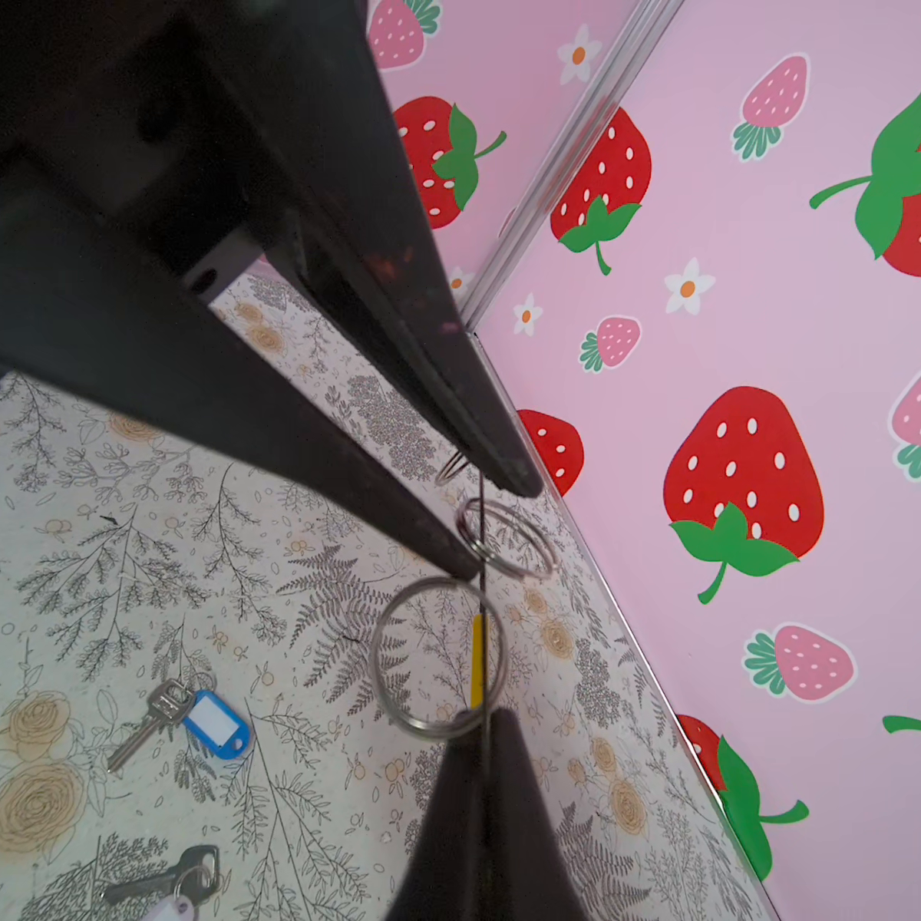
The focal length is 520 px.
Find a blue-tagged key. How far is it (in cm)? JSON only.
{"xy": [211, 721], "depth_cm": 32.7}
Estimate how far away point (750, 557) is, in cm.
54.9
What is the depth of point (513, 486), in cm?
9.5
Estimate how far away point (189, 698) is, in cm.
33.0
